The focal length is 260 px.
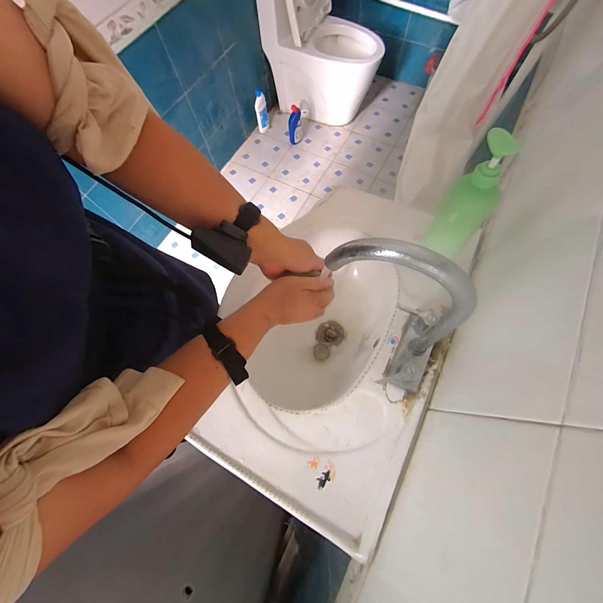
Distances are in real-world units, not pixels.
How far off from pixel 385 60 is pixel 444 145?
1.87 m

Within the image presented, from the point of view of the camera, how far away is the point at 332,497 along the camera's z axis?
1.365ft

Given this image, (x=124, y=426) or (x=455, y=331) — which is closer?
(x=124, y=426)

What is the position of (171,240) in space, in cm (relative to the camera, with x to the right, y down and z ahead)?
(-77.3, -36.6, 156.1)

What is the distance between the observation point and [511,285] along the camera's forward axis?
1.517ft

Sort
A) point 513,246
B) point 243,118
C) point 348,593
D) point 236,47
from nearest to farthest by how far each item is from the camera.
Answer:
point 348,593 → point 513,246 → point 236,47 → point 243,118

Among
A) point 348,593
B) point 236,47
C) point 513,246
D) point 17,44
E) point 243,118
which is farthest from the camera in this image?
point 243,118

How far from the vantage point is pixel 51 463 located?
19.2 cm

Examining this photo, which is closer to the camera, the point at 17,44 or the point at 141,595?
the point at 17,44

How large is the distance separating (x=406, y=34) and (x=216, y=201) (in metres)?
2.49

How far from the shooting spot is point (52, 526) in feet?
0.63

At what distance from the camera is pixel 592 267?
0.38 meters

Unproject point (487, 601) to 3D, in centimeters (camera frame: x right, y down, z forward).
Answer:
(28.8, 46.5, 40.5)

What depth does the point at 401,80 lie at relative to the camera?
2.09 m

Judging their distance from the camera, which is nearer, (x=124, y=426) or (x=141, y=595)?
(x=124, y=426)

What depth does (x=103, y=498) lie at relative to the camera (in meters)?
0.23

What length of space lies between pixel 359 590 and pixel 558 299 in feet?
1.73

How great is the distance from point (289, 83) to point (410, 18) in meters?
0.93

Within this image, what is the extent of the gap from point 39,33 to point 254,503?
1.03m

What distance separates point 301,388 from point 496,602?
0.45m

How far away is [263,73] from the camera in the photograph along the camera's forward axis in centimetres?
165.1

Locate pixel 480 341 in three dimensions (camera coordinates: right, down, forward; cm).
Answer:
(30.9, 6.8, 45.1)

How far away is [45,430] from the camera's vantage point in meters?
0.19
